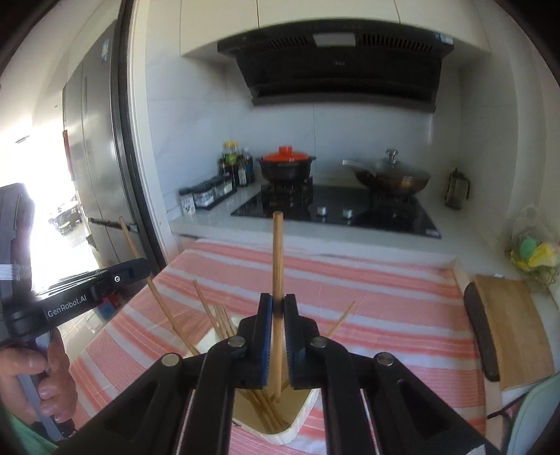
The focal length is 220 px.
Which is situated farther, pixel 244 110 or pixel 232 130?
pixel 232 130

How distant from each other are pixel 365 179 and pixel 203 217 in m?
0.622

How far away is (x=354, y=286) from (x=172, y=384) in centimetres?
50.5

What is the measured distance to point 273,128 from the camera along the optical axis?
3.399 ft

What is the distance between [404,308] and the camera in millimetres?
412

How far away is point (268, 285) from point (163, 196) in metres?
0.564

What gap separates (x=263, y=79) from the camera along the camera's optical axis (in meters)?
0.776

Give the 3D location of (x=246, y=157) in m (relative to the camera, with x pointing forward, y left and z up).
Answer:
(1.091, 0.160, 0.452)

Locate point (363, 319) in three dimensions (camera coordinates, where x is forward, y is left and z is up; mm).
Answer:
(407, -185, -164)

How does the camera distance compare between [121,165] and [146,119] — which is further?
[121,165]

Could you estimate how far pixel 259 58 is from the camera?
67.5 cm

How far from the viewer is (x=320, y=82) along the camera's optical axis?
0.731 metres

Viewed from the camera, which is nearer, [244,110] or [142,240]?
[142,240]

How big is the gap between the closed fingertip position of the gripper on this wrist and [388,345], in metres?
0.341

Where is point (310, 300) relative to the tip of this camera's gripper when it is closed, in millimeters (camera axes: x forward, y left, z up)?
(344, -77, -97)

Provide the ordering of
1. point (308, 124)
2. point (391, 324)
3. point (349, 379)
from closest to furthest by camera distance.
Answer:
point (349, 379)
point (391, 324)
point (308, 124)

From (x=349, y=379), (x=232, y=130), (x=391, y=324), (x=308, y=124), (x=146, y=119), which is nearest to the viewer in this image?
(x=349, y=379)

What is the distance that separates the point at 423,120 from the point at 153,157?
1202 millimetres

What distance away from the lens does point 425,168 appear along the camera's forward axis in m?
0.846

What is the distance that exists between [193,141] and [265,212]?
49.3 centimetres

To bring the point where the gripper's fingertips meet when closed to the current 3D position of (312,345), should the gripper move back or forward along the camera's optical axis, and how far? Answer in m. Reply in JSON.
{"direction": "back", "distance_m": 0.056}

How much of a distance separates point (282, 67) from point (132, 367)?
1.132 metres

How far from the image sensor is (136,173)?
64.4 centimetres

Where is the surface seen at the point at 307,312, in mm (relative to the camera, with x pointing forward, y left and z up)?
(442, -66, -152)

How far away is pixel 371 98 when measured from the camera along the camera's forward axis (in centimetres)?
72.7

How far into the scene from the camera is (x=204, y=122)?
88.7 centimetres

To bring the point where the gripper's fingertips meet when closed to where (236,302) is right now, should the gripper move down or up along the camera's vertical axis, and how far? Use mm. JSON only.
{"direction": "down", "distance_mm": 106}
